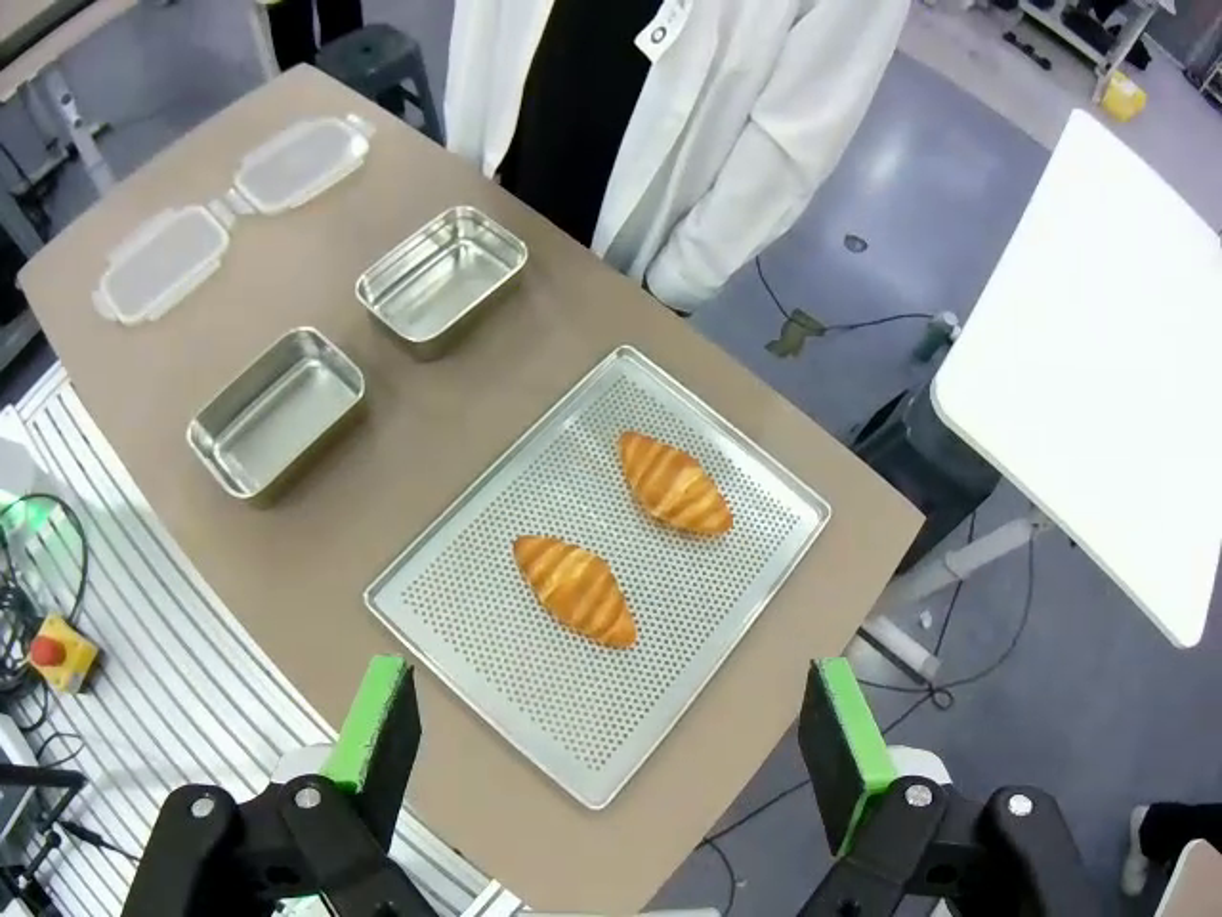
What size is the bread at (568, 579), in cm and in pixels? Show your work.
Actual span ≈ 14.6 cm
Edge pixels: (520, 537), (635, 638)
Apparent span = sqrt((635 - 520)^2 + (638 - 537)^2) = 153 px
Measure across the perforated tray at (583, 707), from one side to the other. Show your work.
Actual span ≈ 30.8 cm
Edge pixels: (490, 469), (719, 666)
Apparent span = sqrt((719 - 490)^2 + (666 - 469)^2) = 302 px
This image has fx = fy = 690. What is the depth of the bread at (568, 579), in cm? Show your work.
Distance = focal length * actual span / apparent span = 690 * 14.6 / 153 = 65.8 cm
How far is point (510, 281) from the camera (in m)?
0.78
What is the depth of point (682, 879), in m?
1.34
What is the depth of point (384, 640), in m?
0.64
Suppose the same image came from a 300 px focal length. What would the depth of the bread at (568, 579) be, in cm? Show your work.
Distance = focal length * actual span / apparent span = 300 * 14.6 / 153 = 28.6 cm
